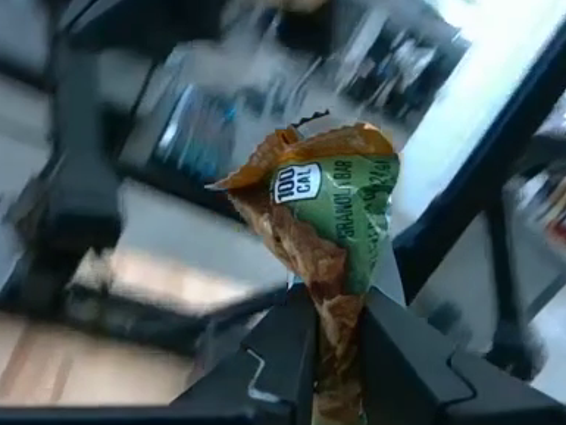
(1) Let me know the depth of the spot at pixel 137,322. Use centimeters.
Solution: around 53.0 centimeters
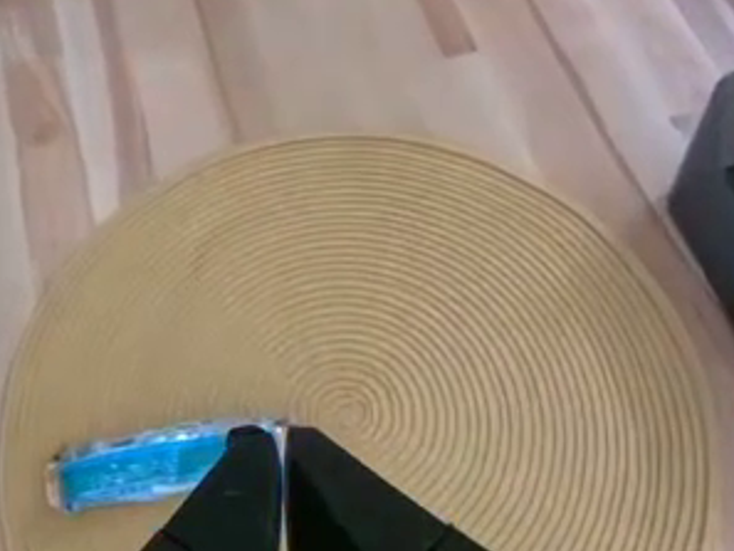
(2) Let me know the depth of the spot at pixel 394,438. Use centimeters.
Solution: around 42.0 centimeters
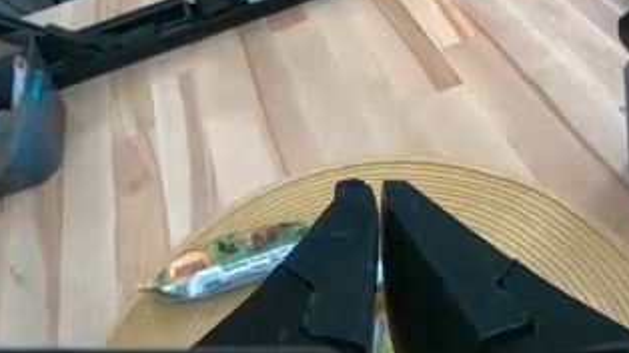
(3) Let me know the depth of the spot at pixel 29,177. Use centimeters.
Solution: around 57.7 centimeters
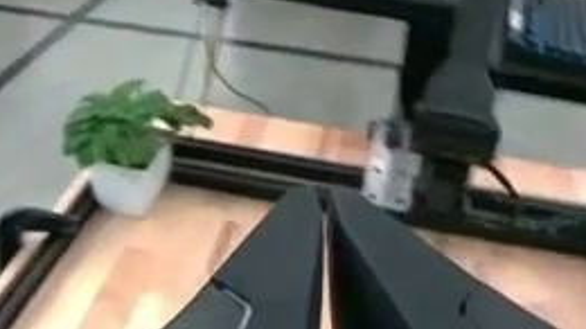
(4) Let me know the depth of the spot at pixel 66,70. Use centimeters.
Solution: around 279.0 centimeters
